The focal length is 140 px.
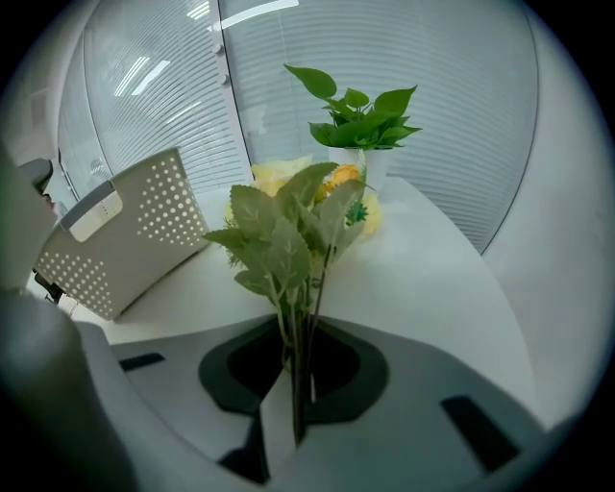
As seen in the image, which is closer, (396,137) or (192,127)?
(396,137)

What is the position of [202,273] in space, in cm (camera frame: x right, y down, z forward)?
(-13.0, 3.7, 16.6)

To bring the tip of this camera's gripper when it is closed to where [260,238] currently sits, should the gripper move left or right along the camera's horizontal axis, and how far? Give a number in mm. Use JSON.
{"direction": "left", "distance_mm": 19}

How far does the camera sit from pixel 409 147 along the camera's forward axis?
0.302 m

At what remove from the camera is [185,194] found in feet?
0.490

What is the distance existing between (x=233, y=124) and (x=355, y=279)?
50.0cm

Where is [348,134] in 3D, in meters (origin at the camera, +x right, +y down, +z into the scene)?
(0.061, -0.144, 0.156)

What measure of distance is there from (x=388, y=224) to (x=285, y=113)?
0.378 m

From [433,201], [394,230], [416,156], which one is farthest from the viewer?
[433,201]

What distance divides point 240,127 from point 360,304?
19.86 inches

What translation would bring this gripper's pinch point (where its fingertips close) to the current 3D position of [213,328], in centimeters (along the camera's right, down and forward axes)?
(-7.7, 2.6, 0.8)

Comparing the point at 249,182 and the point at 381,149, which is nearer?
the point at 381,149

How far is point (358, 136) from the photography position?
15.9 cm

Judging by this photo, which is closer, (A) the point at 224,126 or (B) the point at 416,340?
(B) the point at 416,340

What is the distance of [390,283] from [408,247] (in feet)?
0.224

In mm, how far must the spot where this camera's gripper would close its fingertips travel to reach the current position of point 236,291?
73

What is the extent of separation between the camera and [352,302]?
0.125 meters

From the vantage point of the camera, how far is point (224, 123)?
1.099 feet

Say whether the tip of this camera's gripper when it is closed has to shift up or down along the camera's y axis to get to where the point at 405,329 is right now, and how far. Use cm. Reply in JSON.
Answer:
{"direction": "down", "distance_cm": 1.9}

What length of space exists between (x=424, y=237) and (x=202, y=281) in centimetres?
30.5

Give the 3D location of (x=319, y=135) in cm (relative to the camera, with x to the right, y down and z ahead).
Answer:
(2.9, -17.8, 20.0)

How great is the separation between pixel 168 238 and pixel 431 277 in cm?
31.7

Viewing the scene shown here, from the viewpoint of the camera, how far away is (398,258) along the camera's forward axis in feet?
0.501

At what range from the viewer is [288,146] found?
0.367m

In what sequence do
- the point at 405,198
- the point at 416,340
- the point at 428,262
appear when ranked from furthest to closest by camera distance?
1. the point at 405,198
2. the point at 428,262
3. the point at 416,340

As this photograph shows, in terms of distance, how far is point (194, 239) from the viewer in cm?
17.7

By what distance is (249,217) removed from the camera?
0.092 m
